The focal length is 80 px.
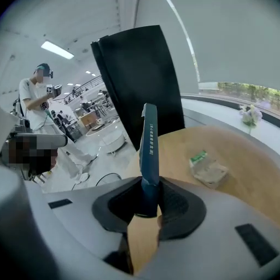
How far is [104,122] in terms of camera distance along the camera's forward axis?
131.1 centimetres

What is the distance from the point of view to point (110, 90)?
39.7cm

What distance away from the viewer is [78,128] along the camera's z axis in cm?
361.3

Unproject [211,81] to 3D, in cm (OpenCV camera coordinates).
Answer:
(60.7, -51.3, 46.2)

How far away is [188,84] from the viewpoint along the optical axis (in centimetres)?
78.4

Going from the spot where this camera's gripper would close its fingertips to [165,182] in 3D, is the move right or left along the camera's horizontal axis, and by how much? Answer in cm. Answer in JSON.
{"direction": "right", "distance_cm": 2.2}

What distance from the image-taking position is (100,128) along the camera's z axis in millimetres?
1156

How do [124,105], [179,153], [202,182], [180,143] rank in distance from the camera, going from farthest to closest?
1. [124,105]
2. [180,143]
3. [179,153]
4. [202,182]

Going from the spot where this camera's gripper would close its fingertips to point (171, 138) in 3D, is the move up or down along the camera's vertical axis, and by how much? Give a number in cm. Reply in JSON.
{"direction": "up", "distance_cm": 5.6}

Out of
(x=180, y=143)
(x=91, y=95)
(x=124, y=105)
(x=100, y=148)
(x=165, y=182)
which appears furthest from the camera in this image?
(x=91, y=95)

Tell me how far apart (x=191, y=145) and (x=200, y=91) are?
32.39 inches

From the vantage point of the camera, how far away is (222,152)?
0.190 meters

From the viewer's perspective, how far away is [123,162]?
3.393 ft

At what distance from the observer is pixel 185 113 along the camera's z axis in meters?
0.823

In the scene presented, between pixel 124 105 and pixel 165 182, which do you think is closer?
pixel 165 182

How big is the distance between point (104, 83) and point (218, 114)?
2.611 feet

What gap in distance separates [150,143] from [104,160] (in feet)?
4.234

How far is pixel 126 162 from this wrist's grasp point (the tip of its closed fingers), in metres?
0.959

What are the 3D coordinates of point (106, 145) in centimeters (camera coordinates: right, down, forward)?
(-48.5, 8.5, 119.0)

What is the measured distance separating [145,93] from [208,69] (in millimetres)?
648

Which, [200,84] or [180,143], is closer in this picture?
[180,143]

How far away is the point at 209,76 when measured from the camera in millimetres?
457

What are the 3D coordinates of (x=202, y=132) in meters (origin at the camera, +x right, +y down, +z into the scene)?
(0.271, -0.032, 0.303)

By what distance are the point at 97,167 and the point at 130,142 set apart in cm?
62.8

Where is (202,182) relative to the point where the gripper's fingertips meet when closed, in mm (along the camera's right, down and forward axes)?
(142, 54, 44)

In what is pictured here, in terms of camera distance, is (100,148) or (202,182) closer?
(202,182)

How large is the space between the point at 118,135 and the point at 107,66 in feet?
3.446
